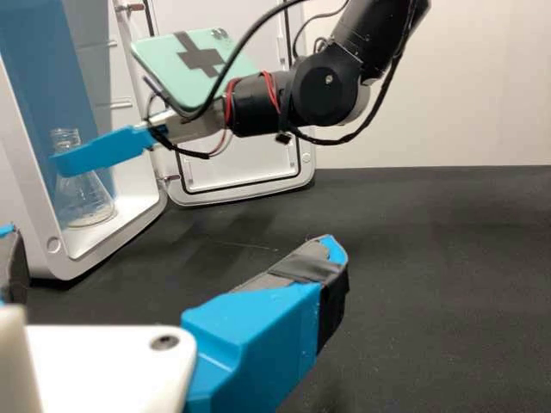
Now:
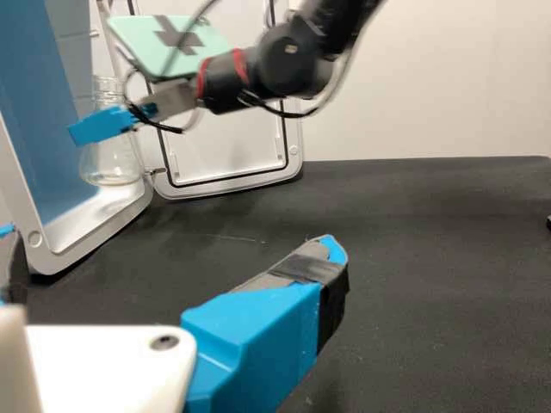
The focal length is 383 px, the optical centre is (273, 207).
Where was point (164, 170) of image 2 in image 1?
[178, 177]
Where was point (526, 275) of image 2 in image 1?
[543, 287]
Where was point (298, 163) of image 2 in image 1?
[310, 170]
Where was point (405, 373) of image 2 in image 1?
[420, 385]
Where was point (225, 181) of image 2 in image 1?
[238, 189]
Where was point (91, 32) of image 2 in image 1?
[110, 42]
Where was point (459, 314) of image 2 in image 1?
[475, 326]
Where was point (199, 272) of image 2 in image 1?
[212, 279]
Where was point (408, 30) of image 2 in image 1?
[421, 39]
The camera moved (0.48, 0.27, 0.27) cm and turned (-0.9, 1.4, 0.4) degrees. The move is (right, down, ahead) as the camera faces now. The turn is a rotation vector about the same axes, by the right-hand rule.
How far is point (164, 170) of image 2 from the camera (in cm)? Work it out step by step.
Match in image 1: (178, 177)
Lens distortion: small
Corrected for the turn = (178, 177) rotated by (0.9, -1.4, -0.4) degrees = (168, 171)
Shift in x = 168 − 164 = 4 px, too small to triangulate
Depth by eye ≈ 65.9 cm
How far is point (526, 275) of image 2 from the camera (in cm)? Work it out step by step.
Match in image 1: (543, 287)
Lens distortion: too large to triangulate
Depth by eye ≈ 38.3 cm
